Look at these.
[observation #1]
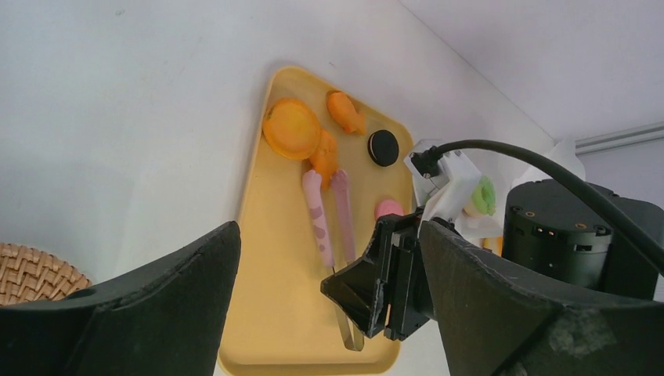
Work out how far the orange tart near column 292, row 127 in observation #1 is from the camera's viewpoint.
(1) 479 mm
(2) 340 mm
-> (2) 340 mm
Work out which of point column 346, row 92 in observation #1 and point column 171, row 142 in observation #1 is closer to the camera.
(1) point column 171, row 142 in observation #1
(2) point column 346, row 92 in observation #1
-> (1) point column 171, row 142 in observation #1
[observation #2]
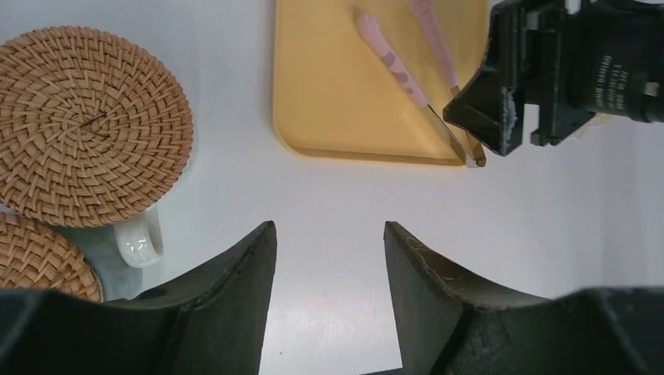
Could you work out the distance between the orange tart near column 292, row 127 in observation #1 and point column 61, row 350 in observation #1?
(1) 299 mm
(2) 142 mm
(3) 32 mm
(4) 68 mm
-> (1) 299 mm
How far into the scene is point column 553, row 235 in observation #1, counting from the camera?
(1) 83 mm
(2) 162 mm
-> (2) 162 mm
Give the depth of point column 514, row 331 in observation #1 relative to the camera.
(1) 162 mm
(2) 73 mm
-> (2) 73 mm
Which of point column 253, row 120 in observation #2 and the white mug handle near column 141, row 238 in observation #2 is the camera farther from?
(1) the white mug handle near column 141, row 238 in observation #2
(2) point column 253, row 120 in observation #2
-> (2) point column 253, row 120 in observation #2
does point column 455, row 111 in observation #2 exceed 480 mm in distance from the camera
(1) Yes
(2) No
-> (2) No
